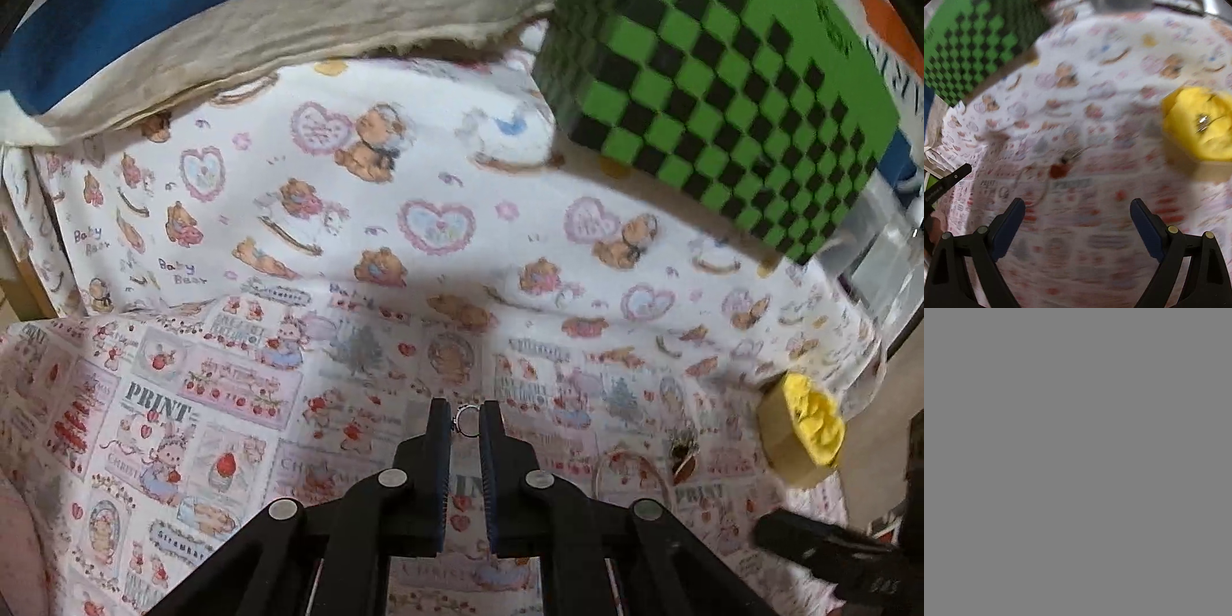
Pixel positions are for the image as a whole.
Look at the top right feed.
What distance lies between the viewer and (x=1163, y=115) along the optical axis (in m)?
0.135

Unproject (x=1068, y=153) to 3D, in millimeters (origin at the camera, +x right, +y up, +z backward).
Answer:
(-13, 0, -204)

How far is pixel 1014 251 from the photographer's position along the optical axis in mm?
152

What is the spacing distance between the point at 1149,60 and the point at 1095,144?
0.424 feet

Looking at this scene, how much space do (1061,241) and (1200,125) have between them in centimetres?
21.9

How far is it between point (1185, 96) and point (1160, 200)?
0.440 ft

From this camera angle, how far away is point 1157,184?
0.450 ft

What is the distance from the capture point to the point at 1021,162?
23.3cm

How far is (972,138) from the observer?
281 millimetres

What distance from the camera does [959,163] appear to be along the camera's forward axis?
1.378 ft

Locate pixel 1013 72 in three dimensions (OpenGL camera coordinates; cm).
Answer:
(-8.1, 10.4, -14.9)

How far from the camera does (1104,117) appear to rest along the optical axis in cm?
21.1

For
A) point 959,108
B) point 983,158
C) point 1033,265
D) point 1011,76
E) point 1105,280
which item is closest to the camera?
point 1105,280

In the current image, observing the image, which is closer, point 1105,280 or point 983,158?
point 1105,280

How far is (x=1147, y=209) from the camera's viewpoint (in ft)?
0.277

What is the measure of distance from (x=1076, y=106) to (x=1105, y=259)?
196 mm

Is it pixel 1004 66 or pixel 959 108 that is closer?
pixel 1004 66
